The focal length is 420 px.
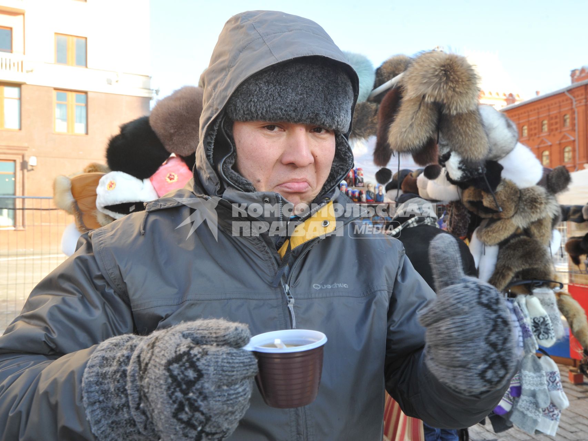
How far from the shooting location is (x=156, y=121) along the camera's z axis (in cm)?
316

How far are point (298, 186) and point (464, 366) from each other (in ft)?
2.60

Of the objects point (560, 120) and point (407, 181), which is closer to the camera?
point (407, 181)

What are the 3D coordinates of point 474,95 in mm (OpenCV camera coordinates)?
(1327, -916, 3072)

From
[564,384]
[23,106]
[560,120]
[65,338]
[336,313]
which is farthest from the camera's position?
[560,120]

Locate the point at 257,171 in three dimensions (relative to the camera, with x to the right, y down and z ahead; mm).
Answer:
(-131, -175, 1510)

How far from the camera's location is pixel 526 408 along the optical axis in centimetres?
328

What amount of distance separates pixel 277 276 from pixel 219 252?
0.68 feet

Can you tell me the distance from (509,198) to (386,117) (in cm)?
125

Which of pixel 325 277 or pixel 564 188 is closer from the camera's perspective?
pixel 325 277

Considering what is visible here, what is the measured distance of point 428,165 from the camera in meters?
3.78

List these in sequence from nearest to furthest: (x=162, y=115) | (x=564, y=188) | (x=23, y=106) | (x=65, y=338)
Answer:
(x=65, y=338) → (x=162, y=115) → (x=564, y=188) → (x=23, y=106)

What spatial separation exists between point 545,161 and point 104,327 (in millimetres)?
30728

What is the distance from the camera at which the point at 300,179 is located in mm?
1521

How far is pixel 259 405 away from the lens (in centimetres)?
124

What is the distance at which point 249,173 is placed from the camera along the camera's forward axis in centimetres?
152

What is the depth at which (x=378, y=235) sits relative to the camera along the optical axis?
165cm

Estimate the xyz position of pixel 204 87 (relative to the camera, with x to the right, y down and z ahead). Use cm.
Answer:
(-35, -53, 168)

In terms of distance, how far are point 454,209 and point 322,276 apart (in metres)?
2.88

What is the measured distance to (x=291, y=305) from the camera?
1338 millimetres

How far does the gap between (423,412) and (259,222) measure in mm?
802

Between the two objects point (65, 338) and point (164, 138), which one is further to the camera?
point (164, 138)

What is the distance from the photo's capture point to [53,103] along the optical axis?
19.2m
